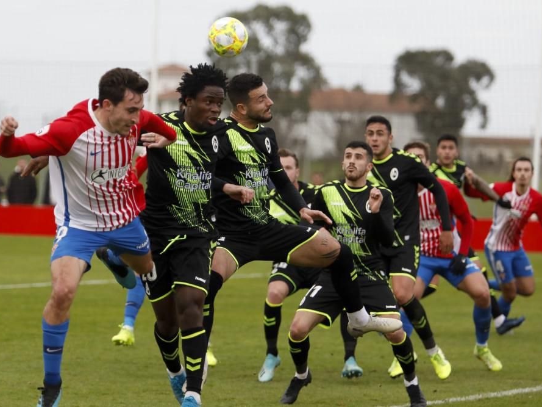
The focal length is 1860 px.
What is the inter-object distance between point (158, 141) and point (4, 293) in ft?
50.1

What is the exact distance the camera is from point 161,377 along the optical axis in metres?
17.1

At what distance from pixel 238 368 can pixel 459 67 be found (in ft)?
108

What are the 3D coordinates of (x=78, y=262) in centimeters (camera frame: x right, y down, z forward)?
(-130, 40, 1252)

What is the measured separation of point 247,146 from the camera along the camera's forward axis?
599 inches

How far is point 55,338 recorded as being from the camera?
1246 centimetres

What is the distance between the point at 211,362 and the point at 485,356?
9.07 feet

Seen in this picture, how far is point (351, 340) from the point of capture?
18037 millimetres

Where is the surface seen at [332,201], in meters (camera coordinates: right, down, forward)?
(0.53, -0.02, 16.05)

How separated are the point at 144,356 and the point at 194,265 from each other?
577 centimetres

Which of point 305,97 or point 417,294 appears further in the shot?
point 305,97

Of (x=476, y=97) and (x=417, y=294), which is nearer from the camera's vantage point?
(x=417, y=294)

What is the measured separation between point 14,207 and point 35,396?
34.4 metres

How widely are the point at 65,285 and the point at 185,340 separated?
1.28m

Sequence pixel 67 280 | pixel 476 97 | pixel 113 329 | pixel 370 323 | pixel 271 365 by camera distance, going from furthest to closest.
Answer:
pixel 476 97 → pixel 113 329 → pixel 271 365 → pixel 370 323 → pixel 67 280

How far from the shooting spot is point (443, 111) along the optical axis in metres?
51.0

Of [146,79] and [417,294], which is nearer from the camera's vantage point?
[146,79]

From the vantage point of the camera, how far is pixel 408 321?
63.8 ft

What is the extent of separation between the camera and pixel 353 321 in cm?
1486

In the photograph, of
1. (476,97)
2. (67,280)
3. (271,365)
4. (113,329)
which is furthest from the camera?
(476,97)

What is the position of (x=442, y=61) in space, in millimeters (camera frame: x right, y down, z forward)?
(4900, -4046, 53348)

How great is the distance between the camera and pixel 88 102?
12.9m

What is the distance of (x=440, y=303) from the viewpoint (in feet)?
97.8
